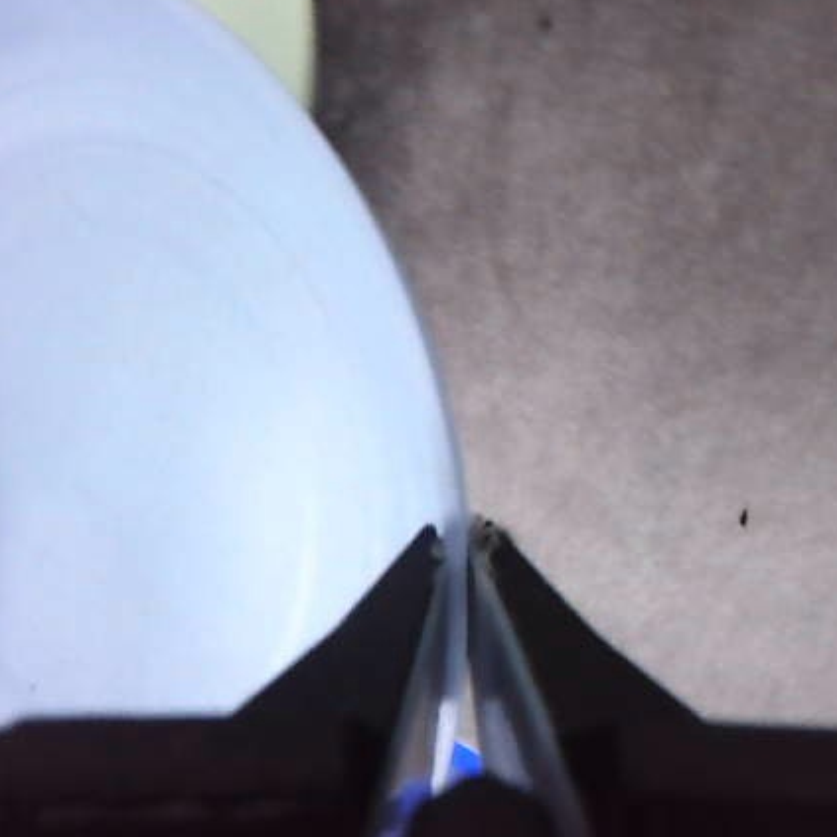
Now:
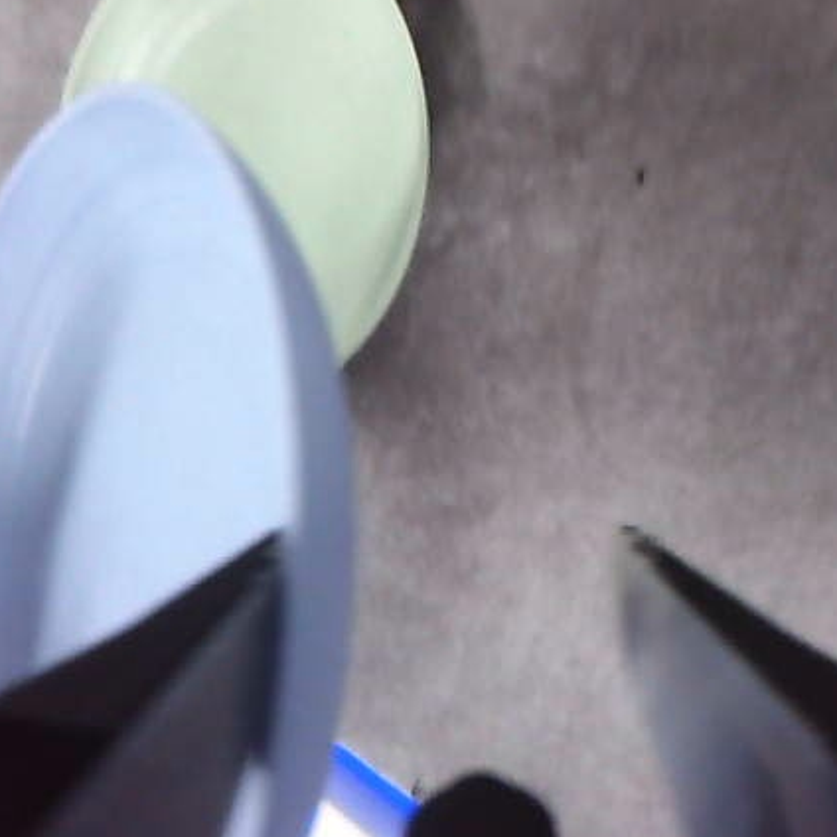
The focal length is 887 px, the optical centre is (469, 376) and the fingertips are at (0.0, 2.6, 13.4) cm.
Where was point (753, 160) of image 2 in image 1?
out of view
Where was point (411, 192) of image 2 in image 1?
[300, 51]
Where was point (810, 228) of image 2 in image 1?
[727, 62]
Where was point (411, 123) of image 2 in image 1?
out of view
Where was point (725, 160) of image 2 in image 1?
out of view
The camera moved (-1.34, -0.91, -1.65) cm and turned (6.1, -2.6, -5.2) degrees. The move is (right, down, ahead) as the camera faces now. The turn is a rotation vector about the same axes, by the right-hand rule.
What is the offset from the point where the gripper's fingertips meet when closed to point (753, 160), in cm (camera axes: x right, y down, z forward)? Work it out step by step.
In image 1: out of view, so can't triangulate
Depth ~ 28.8 cm
Right of the camera = (x - centre x) * depth / focal length = (753 - 469) * 28.8 / 887 = 9.2 cm
Down from the camera = (y - centre y) * depth / focal length = (160 - 376) * 28.8 / 887 = -7.0 cm
From the fingertips = (right, down, depth) - fingertips = (9.2, -7.0, 28.8) - (0.0, 2.6, 13.4) = (9.2, -9.6, 15.4) cm
Between the fingers? no
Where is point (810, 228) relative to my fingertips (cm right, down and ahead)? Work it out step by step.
In image 1: (727, 62)
Lens distortion: small
Corrected for the turn = (727, 62) rotated by (-6.1, 2.6, 5.2) degrees = (786, 187)
Shift in y = 187 - 228 = -41 px
Pixels from centre = 187 - 376 = -189 px
Depth = (focal length * move down - pixels from centre * move ahead) / shift = (887 * (-0.91) - (-189) * (-1.65)) / (-41) = (-807.17 - 311.85) / (-41) = -1119.02 / (-41) = 27.3 cm
Right of the camera = (x - centre x) * depth / focal length = (810 - 469) * 27.3 / 887 = 10.5 cm
Down from the camera = (y - centre y) * depth / focal length = (228 - 376) * 27.3 / 887 = -4.6 cm
From the fingertips = (right, down, depth) - fingertips = (10.5, -4.6, 27.3) - (0.0, 2.6, 13.4) = (10.5, -7.2, 13.9) cm
Between the fingers? no
